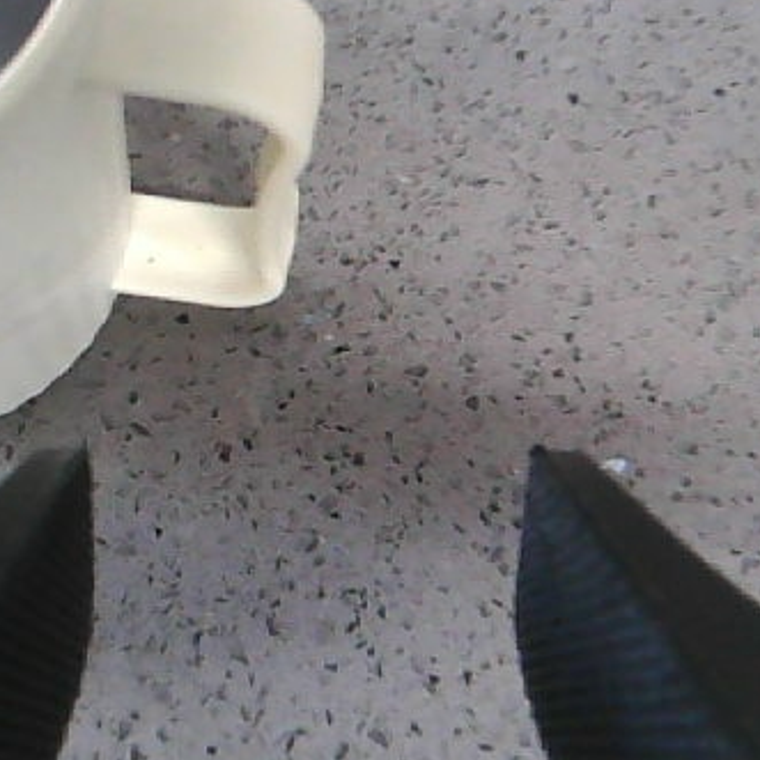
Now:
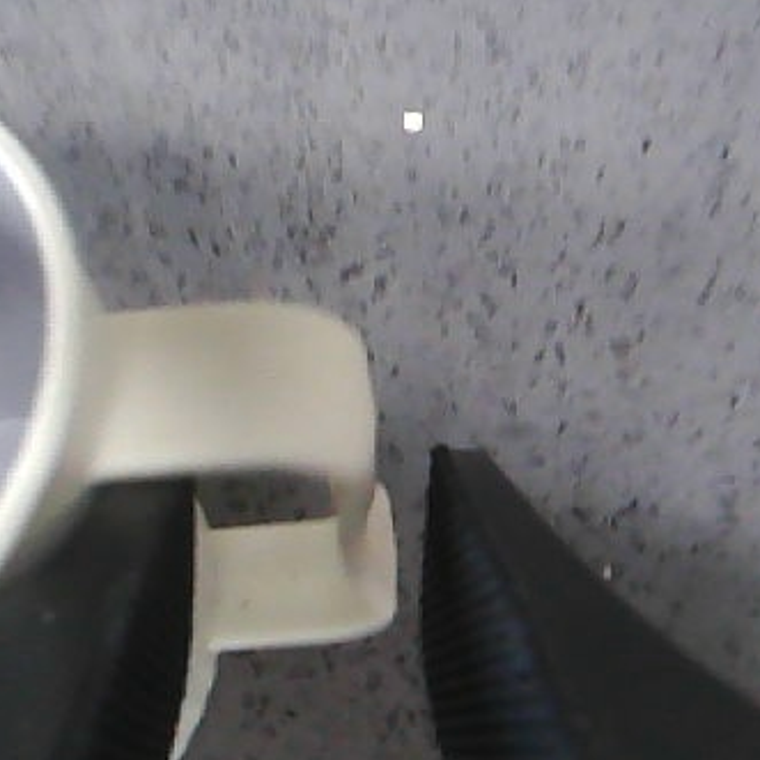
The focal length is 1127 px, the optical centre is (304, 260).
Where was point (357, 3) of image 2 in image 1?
out of view
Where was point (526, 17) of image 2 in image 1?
out of view
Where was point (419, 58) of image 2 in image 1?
out of view
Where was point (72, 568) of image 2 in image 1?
on the gripper
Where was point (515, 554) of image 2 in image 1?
on the gripper
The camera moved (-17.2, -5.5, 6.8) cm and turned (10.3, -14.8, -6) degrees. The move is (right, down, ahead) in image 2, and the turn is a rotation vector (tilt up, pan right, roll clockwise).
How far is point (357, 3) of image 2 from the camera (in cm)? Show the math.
Match in image 1: out of view, so can't triangulate
Depth by eye: about 25.5 cm
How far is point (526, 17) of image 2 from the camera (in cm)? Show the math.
Match in image 1: out of view, so can't triangulate
Depth by eye: about 24.7 cm
